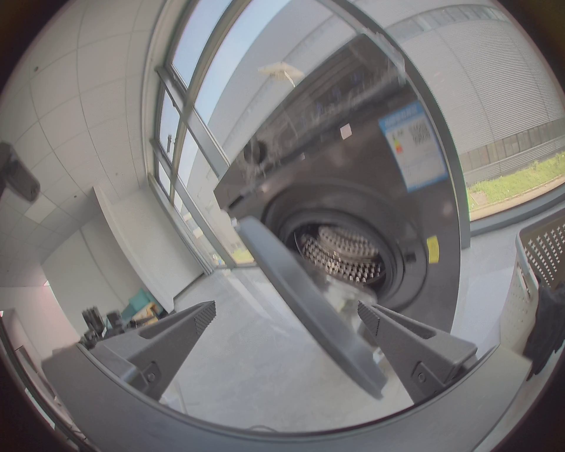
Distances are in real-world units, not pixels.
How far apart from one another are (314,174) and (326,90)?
0.464 ft

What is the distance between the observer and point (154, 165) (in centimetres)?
275.9

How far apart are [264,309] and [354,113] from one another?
1.31 meters

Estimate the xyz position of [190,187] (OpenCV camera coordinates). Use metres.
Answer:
(-1.545, -0.656, 2.297)

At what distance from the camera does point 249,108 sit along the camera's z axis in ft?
3.11

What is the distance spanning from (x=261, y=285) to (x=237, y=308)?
1.107 feet

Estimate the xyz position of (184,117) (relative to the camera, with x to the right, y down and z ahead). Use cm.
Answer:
(-101.3, -112.1, 119.3)

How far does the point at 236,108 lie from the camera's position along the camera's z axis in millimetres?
1011

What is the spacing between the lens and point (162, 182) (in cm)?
302.2

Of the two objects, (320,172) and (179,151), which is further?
(179,151)

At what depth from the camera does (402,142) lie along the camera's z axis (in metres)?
0.16

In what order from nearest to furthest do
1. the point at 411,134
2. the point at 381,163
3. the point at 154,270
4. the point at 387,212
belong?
the point at 411,134, the point at 381,163, the point at 387,212, the point at 154,270

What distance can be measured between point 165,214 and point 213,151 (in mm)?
3030

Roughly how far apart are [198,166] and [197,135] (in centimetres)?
67.9

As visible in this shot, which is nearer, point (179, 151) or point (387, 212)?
point (387, 212)

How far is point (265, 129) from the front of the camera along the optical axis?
0.889ft

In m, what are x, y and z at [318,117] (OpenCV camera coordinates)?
(0.055, -0.167, 0.201)

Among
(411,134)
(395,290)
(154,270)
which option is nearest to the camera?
(411,134)

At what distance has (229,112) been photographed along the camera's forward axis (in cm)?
106.5

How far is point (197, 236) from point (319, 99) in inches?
146.52

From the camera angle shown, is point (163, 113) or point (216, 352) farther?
point (163, 113)

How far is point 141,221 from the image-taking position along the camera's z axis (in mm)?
2920

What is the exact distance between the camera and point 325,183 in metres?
0.27
